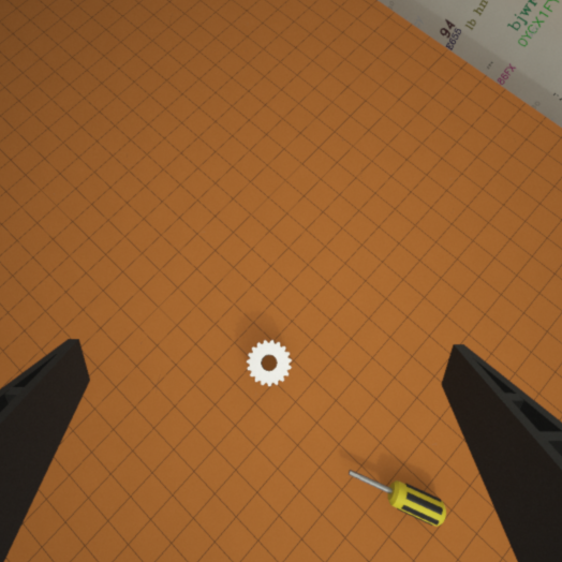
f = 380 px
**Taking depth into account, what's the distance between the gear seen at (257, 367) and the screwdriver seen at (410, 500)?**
0.173 m.

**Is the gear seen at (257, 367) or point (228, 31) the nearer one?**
The gear seen at (257, 367).

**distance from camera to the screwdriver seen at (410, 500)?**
0.338 m.

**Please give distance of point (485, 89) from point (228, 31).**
0.316 m.

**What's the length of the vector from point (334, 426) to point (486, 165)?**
0.327 m.

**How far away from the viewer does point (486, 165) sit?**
0.430 m.

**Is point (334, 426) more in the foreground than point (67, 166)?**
Yep.

